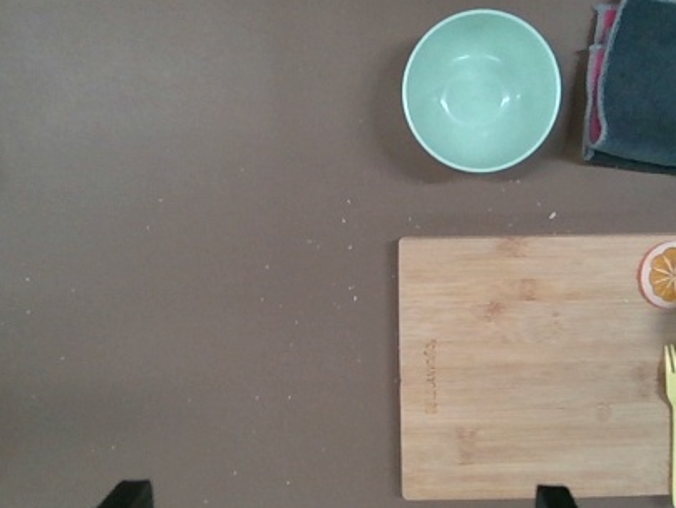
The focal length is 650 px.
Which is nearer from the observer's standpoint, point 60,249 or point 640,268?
point 640,268

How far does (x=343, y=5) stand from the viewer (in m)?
0.533

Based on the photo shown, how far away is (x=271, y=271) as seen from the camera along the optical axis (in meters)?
0.569

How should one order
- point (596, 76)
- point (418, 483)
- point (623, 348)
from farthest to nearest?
1. point (418, 483)
2. point (623, 348)
3. point (596, 76)

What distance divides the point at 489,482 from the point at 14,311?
1.475ft

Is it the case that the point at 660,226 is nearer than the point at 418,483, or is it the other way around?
the point at 660,226

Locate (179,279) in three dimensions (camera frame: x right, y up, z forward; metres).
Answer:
(-0.137, -0.023, 0.577)

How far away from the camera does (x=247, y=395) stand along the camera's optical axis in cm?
58.7

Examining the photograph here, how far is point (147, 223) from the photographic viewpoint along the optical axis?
57.2 centimetres

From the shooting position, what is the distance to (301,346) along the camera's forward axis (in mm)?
576

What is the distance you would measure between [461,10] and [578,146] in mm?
148

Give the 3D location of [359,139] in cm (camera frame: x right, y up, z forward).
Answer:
(1.9, 9.6, 54.7)

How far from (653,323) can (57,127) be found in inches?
21.03

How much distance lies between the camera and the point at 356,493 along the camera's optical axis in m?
0.592

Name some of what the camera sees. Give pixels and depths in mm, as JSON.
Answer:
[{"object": "cutting board", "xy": [523, 396], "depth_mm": 552}]

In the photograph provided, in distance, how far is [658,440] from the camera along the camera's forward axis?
54.8 cm

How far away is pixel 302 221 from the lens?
0.560 metres

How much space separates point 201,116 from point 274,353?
0.700ft
